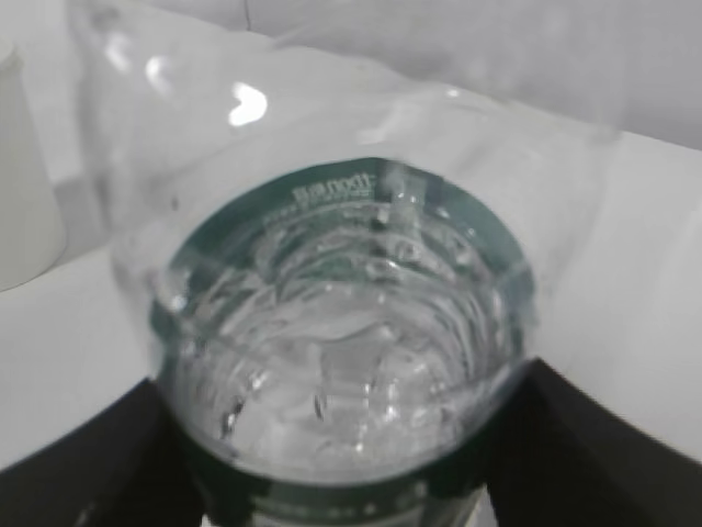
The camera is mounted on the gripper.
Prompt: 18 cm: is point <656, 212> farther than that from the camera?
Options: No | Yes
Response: Yes

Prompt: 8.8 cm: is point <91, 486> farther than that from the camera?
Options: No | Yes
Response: No

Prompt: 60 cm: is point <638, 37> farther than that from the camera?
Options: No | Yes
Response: No

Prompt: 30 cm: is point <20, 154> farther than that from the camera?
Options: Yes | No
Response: No

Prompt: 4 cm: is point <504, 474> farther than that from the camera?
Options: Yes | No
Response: Yes

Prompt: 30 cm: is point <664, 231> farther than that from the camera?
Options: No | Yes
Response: No

